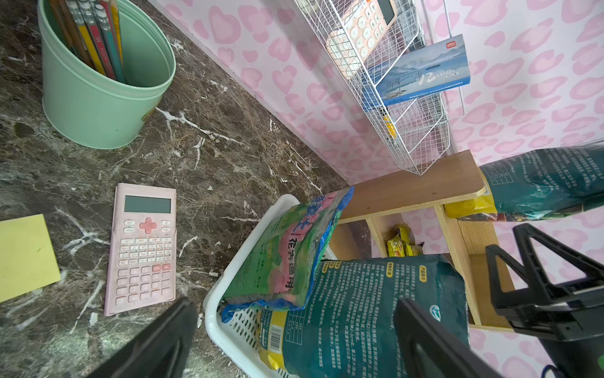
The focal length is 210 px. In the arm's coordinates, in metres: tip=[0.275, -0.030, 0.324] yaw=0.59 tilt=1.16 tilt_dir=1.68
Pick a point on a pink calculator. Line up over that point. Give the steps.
Pink calculator: at (141, 272)
Spot straight below the gripper: (128, 307)
Offset right in the picture ≈ 0.002 m
Offset up in the picture ≈ 0.041 m
Picture right, in the arm's axes = (cos(yaw), sin(yaw)) = (cos(0.59), sin(0.59)) = (0.831, 0.556)
Picture up, in the arm's axes = (-sin(yaw), cos(yaw)) = (-0.556, 0.831)
Move = offset right × picture right + offset up × picture up = 0.002 × (0.831, 0.556) + 0.041 × (-0.556, 0.831) = (-0.021, 0.035) m
New position = tip + move = (0.275, -0.030) + (-0.021, 0.035) = (0.254, 0.005) m
Distance to move = √((-0.021)² + 0.035²) = 0.041 m
Already lined up (within 0.02 m)? 0.041 ≥ 0.02, so no
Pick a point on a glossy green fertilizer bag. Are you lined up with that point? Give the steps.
Glossy green fertilizer bag: at (334, 339)
Spot straight below the gripper: (128, 307)
Offset right in the picture ≈ 0.198 m
Offset up in the picture ≈ -0.035 m
Picture right, in the arm's axes = (cos(yaw), sin(yaw)) = (cos(0.59), sin(0.59)) = (0.831, 0.556)
Picture up, in the arm's axes = (-sin(yaw), cos(yaw)) = (-0.556, 0.831)
Move = offset right × picture right + offset up × picture up = 0.198 × (0.831, 0.556) + (-0.035) × (-0.556, 0.831) = (0.184, 0.081) m
New position = tip + move = (0.275, -0.030) + (0.184, 0.081) = (0.459, 0.051) m
Distance to move = √(0.184² + 0.081²) = 0.201 m
Lined up (within 0.02 m)? 0.201 ≥ 0.02, so no
